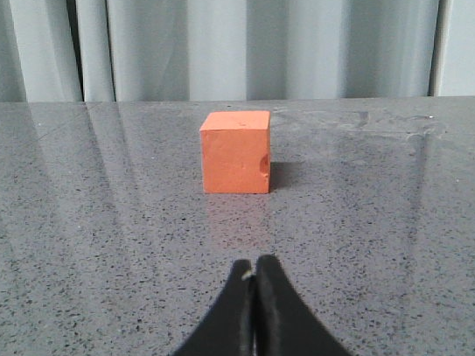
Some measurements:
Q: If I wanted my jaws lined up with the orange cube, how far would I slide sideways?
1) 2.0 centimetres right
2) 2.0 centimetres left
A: 2) 2.0 centimetres left
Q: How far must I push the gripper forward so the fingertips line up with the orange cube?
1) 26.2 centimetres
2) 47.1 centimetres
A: 1) 26.2 centimetres
